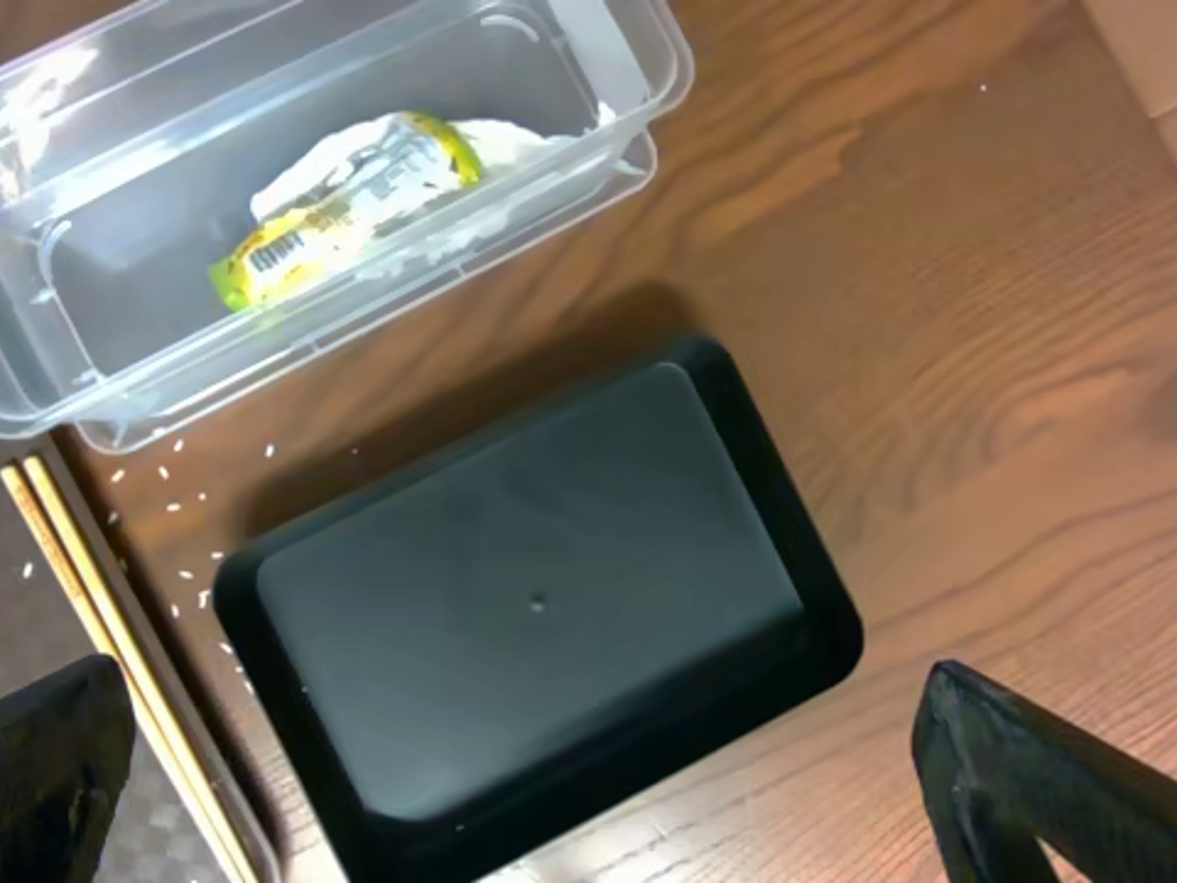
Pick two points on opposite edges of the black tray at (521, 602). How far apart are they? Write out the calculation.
Actual span ≈ 27.6 cm
Opposite edges: (286, 750), (797, 494)
Span in pixels = √((797 − 286)² + (750 − 494)²) = 572 px
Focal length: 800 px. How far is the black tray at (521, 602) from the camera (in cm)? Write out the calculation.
Depth = focal length × actual span / span in pixels = 800 × 27.6 / 572 = 38.6 cm
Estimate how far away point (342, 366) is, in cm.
40.7
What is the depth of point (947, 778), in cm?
8.9
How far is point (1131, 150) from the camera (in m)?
0.445
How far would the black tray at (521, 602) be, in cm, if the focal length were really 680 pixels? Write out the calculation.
Depth = focal length × actual span / span in pixels = 680 × 27.6 / 572 = 32.8 cm
